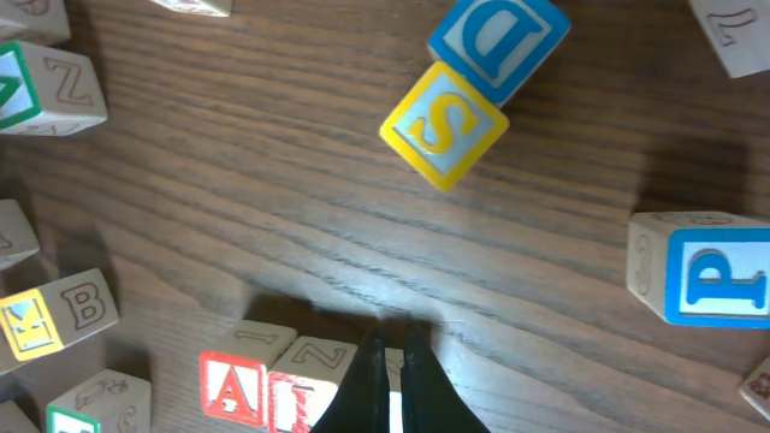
The blue-framed cube @ [496, 37] is positioned to the gripper's right.
In the pointing direction, the distance still to close between the jaws and the blue-framed cube @ [496, 37] is 53 millimeters.
To bring the tool in line with the block @ [445, 124], nudge it right.
The gripper's remaining advance to be level with the block @ [445, 124] is 50 millimeters.
